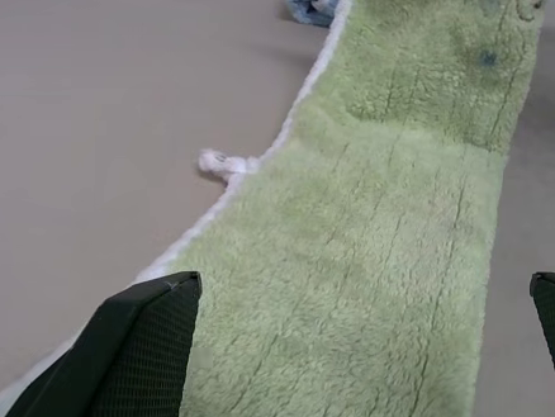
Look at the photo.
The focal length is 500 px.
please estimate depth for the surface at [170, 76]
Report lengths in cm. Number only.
33.9
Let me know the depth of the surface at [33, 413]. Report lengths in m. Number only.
0.060
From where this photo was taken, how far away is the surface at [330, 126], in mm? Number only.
258
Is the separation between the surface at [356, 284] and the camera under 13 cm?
no
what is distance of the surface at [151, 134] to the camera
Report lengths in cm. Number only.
27.5
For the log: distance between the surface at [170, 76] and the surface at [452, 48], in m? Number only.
0.180
